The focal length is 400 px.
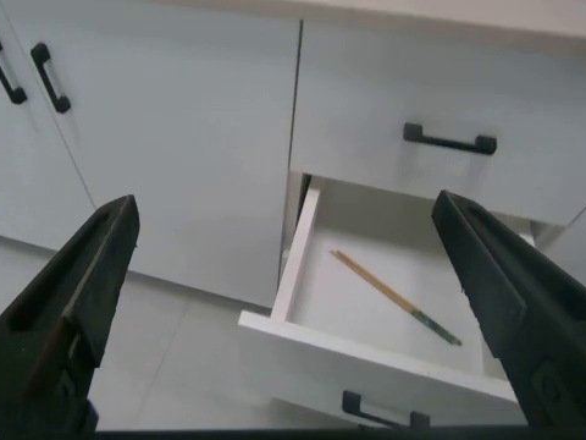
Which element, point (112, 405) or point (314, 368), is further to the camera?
point (112, 405)

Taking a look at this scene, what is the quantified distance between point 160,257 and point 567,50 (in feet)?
2.370

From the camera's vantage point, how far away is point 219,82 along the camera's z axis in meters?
0.470

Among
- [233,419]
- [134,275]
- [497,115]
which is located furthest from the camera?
[134,275]

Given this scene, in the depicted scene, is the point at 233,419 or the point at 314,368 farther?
the point at 233,419

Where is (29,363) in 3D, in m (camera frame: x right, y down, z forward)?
(-0.047, 0.026, 0.066)

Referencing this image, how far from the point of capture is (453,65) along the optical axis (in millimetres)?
404

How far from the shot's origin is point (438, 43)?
0.389m

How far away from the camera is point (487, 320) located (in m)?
0.107

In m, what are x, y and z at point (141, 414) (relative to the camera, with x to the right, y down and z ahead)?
(-0.320, 0.408, 0.795)

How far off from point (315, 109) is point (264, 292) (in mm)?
457

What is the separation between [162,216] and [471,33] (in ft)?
1.789

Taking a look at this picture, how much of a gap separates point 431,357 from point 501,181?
268mm

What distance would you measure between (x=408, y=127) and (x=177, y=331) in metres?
0.703

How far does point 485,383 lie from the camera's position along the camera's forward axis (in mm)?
399

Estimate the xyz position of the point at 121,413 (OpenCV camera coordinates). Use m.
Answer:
(-0.362, 0.407, 0.793)

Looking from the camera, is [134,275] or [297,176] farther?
[134,275]

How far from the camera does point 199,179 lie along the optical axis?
0.609 m

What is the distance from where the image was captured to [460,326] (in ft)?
2.067

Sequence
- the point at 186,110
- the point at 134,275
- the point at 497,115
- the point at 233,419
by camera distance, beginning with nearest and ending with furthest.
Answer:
the point at 497,115, the point at 186,110, the point at 233,419, the point at 134,275

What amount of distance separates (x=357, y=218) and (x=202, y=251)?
30.2 cm

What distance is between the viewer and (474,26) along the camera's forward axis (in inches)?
14.25

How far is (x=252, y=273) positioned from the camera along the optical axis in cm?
78.0
